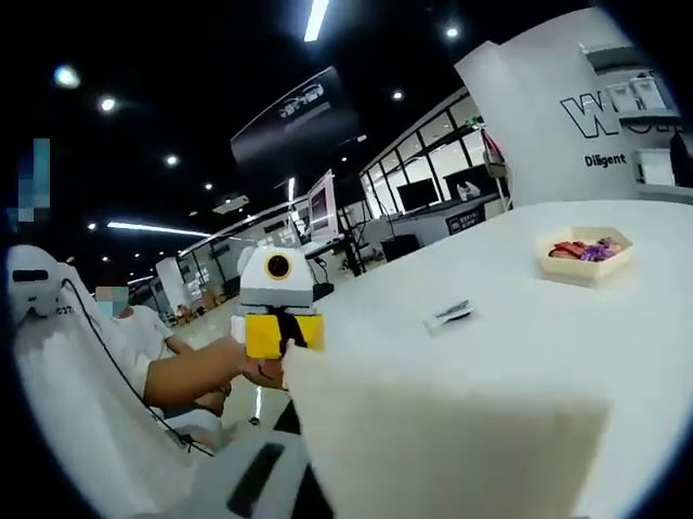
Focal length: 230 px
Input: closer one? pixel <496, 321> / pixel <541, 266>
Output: pixel <496, 321>
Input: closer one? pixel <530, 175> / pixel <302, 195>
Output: pixel <530, 175>
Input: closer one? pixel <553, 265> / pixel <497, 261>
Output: pixel <553, 265>
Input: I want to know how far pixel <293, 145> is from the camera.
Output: 0.750 metres
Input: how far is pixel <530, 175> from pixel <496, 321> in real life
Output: 2.612 metres
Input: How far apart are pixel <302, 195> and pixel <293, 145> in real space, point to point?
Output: 4.309 metres
